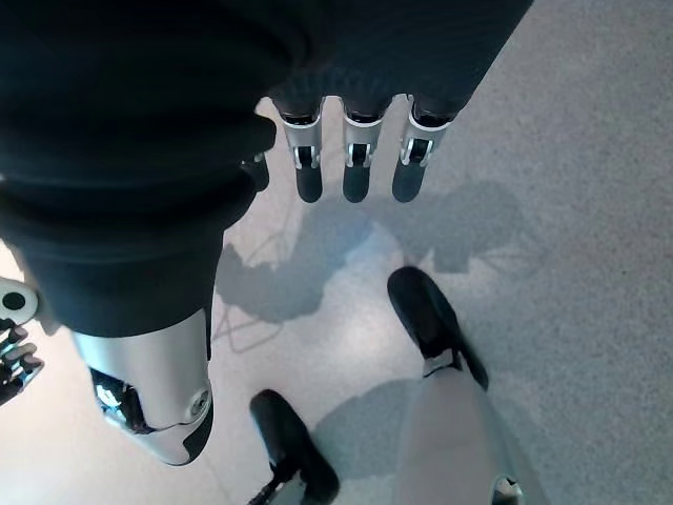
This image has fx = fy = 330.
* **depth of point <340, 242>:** 542 mm
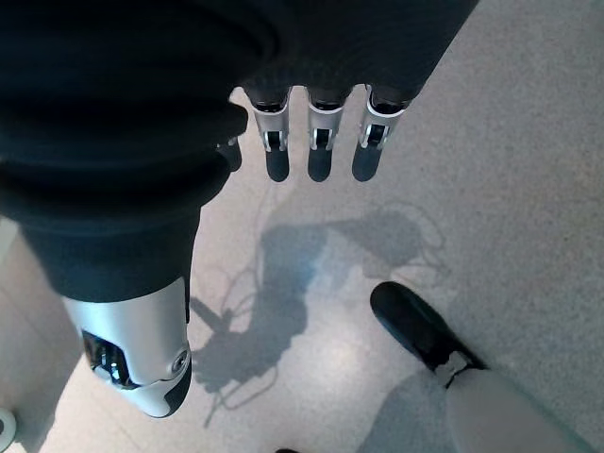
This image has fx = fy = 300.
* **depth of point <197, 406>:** 554 mm
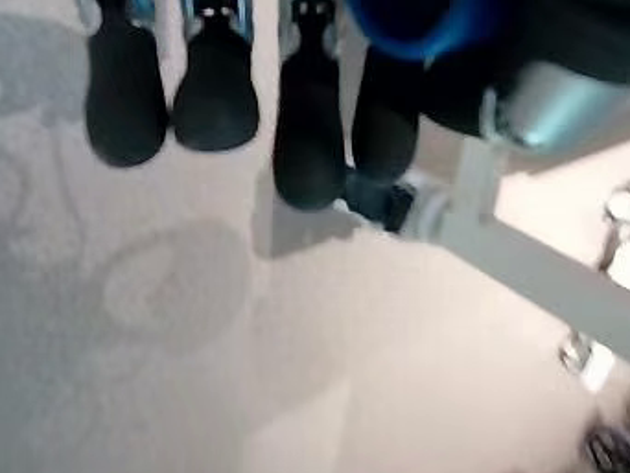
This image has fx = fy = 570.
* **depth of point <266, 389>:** 809 mm
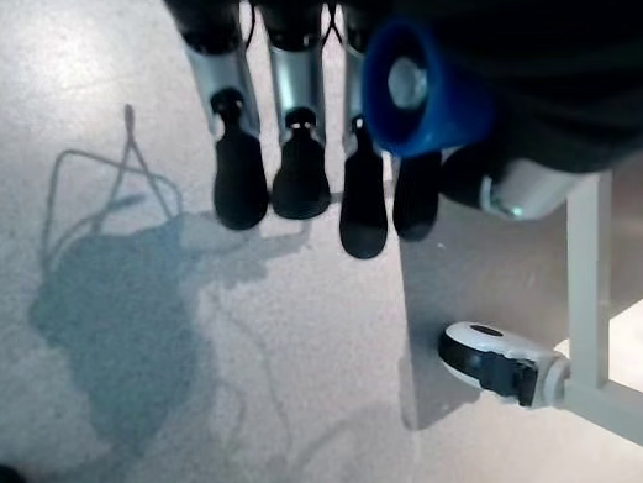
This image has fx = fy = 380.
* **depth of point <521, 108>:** 66 mm
